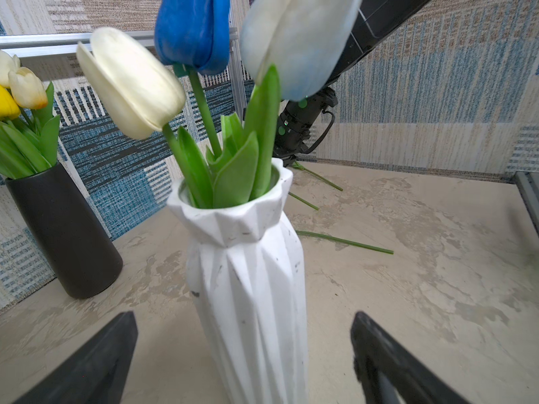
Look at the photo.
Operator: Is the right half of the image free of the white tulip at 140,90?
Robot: Yes
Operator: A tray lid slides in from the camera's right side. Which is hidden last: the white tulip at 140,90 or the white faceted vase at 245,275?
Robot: The white tulip
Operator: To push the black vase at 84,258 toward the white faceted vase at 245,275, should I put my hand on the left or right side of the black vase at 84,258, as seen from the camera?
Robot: Left
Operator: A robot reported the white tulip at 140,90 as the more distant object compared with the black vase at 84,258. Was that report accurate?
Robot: No
